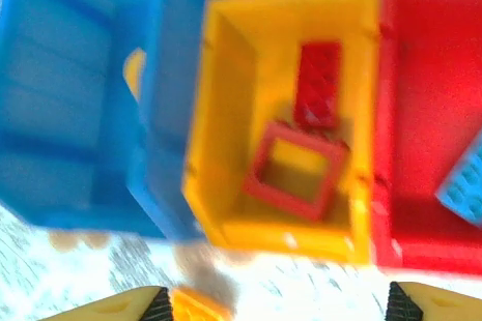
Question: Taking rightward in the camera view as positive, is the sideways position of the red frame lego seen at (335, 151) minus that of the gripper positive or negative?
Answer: positive

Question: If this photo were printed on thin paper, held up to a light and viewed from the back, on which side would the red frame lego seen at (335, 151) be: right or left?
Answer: left

